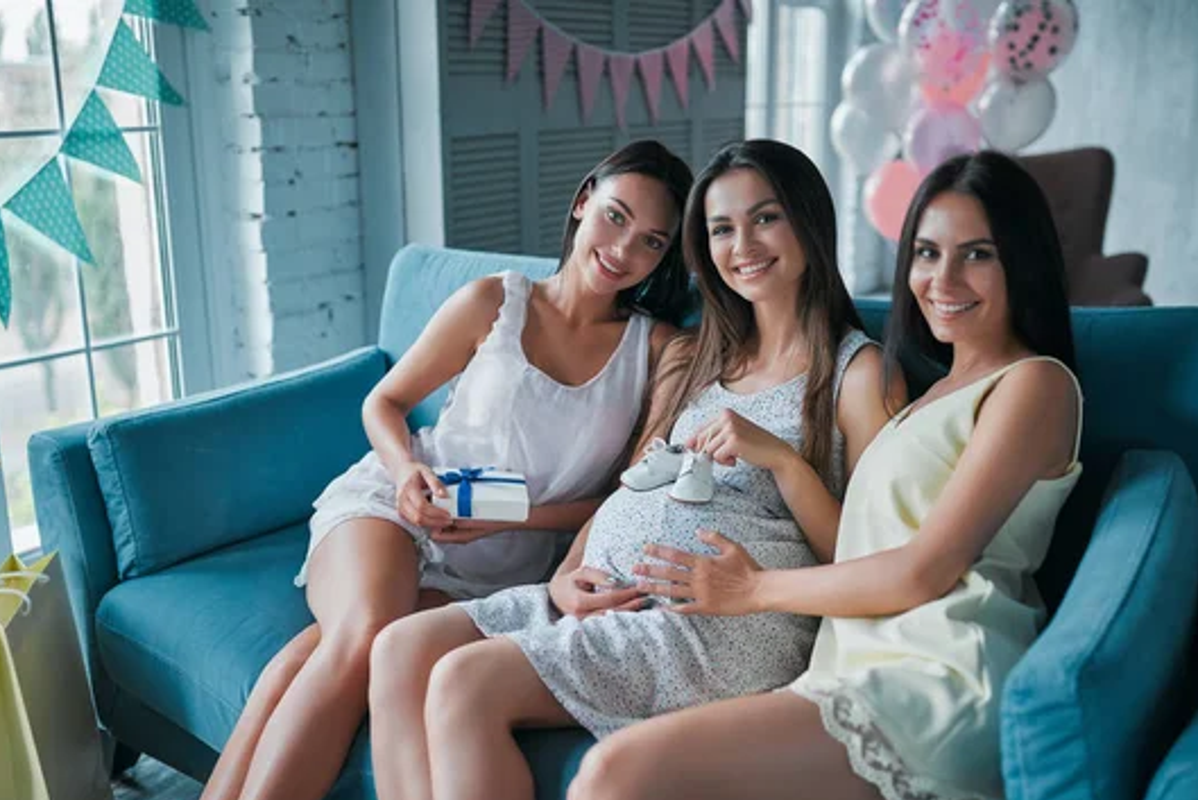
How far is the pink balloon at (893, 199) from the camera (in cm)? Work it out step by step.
Opposite edges: (909, 162), (879, 234)
True span ~ 26.3 cm
Span in the image = sqrt((909 - 879)**2 + (234 - 162)**2) = 78 px
Focal length ~ 1210 px
Distance from the camera = focal length * true span / span in the image = 1210 * 26.3 / 78 = 408.0 cm
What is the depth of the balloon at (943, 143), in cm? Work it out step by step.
Opposite edges: (904, 155), (976, 120)
True span ~ 26.0 cm
Span in the image = sqrt((976 - 904)**2 + (155 - 120)**2) = 80 px
Distance from the camera = focal length * true span / span in the image = 1210 * 26.0 / 80 = 393.2 cm
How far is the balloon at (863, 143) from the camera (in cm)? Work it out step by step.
Opposite edges: (834, 110), (892, 158)
True span ~ 26.0 cm
Span in the image = sqrt((892 - 834)**2 + (158 - 110)**2) = 75 px
Distance from the camera = focal length * true span / span in the image = 1210 * 26.0 / 75 = 419.5 cm
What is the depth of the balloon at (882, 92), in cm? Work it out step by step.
Opposite edges: (892, 43), (892, 130)
True span ~ 29.1 cm
Span in the image = 130 - 43 = 87 px
Distance from the camera = focal length * true span / span in the image = 1210 * 29.1 / 87 = 404.7 cm
